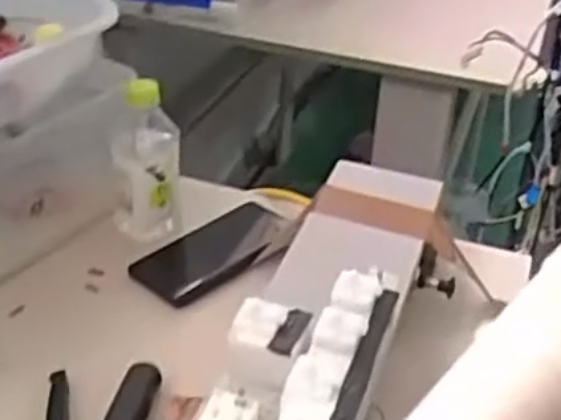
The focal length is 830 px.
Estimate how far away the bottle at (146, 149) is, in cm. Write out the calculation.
Endpoints: (146, 77), (146, 241)
Actual size ≈ 16.2 cm
Size in pixels = 241 − 77 = 164 px
Depth = focal length × actual size ÷ size in pixels = 830 × 16.2 ÷ 164 = 82.0 cm
